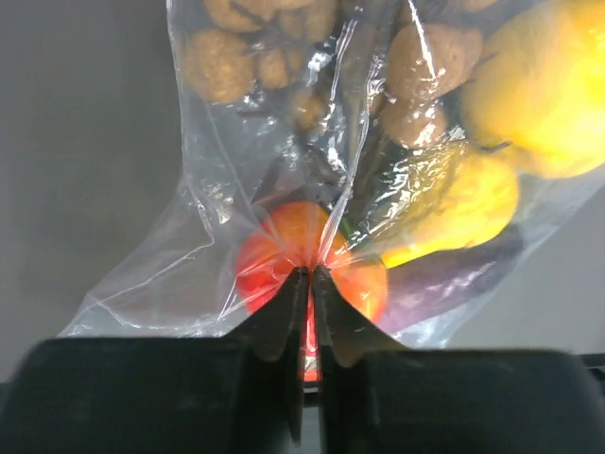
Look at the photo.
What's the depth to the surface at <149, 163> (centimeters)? 18.5 centimeters.
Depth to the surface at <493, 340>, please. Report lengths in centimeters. 32.4 centimeters.
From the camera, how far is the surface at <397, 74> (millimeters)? 177 millimeters.
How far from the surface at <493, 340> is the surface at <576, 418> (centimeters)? 33.7 centimeters.
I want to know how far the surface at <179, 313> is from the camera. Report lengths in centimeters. 20.7 centimeters.
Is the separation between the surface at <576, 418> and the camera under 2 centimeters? No.
